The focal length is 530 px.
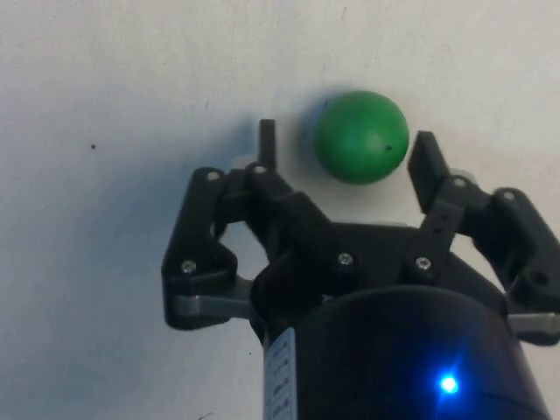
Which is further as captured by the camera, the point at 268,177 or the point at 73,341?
the point at 73,341

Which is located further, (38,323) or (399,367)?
(38,323)

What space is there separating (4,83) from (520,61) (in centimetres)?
23.3

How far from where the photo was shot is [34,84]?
0.756ft

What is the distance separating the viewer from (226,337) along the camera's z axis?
33.7 centimetres

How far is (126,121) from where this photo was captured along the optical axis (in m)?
0.245

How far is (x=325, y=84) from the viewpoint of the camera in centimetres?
24.8

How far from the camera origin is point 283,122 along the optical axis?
0.256 metres

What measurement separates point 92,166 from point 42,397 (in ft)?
0.584

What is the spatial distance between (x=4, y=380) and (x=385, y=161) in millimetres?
269

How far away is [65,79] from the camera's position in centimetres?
23.1

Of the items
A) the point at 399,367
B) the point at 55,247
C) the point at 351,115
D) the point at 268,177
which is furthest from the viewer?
the point at 55,247

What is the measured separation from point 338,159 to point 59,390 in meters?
0.243

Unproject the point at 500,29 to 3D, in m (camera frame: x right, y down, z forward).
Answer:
(0.099, -0.087, 0.244)

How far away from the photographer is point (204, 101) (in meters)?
0.245

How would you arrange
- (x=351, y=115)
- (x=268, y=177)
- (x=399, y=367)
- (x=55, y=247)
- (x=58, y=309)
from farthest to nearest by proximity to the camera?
(x=58, y=309)
(x=55, y=247)
(x=351, y=115)
(x=268, y=177)
(x=399, y=367)

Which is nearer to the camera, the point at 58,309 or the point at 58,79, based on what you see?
the point at 58,79

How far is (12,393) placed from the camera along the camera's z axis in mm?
340

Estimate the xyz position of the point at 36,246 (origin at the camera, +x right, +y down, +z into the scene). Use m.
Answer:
(-0.127, 0.014, 0.278)

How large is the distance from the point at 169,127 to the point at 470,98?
0.481 ft

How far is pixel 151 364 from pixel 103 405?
0.050m

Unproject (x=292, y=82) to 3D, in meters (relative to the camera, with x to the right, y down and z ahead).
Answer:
(0.005, -0.063, 0.245)

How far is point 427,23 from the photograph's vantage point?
0.238 metres
